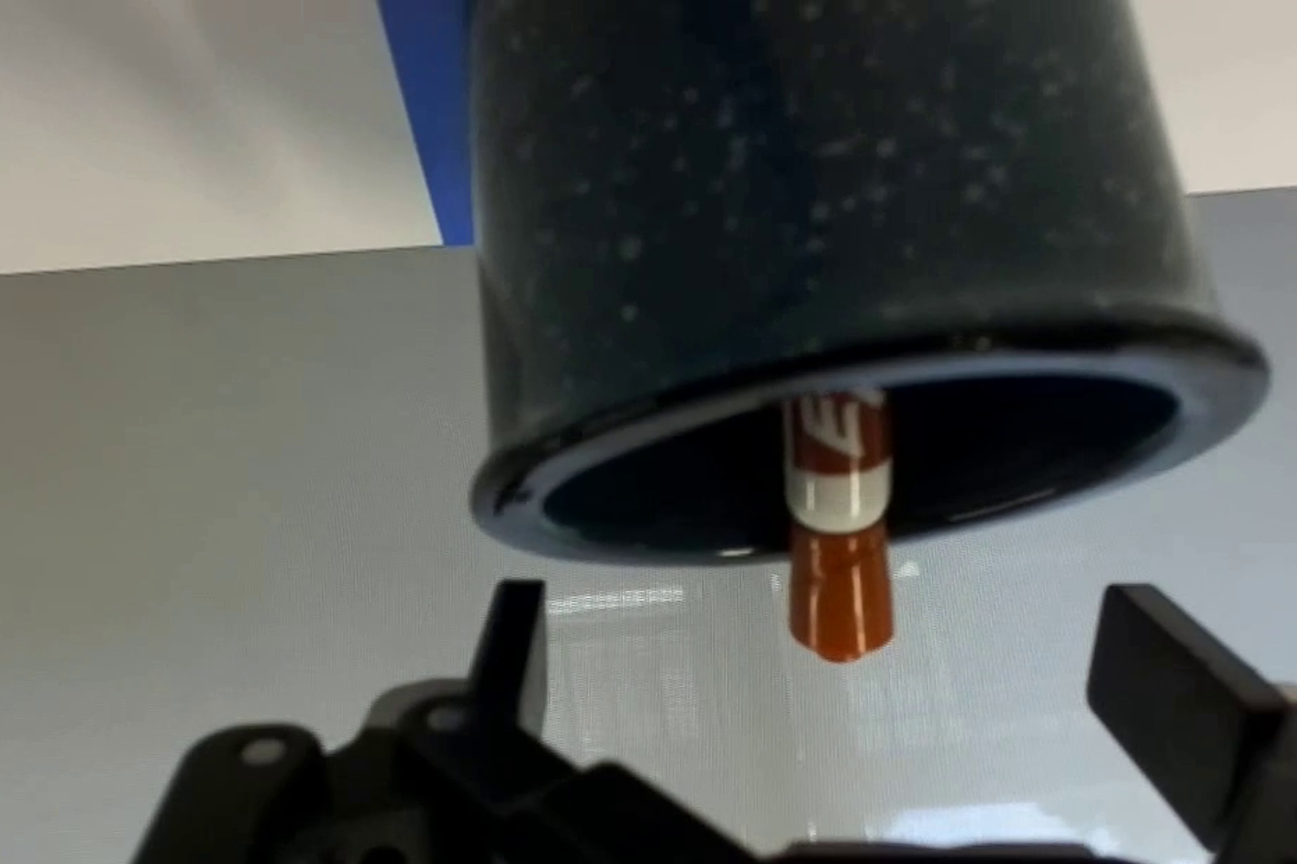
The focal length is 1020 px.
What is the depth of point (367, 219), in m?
0.223
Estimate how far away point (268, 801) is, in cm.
9.9
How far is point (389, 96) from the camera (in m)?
0.187
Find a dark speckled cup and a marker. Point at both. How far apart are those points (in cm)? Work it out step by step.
Dark speckled cup: at (839, 181), depth ≈ 9.9 cm
Marker: at (839, 584), depth ≈ 16.4 cm
Difference in the image plane ≈ 4.6 cm
Depth difference = 16.4 - 9.9 = 6.5 cm
Distance = √(difference in the image plane² + depth difference²) = √(4.6² + 6.5²) = 8.0 cm
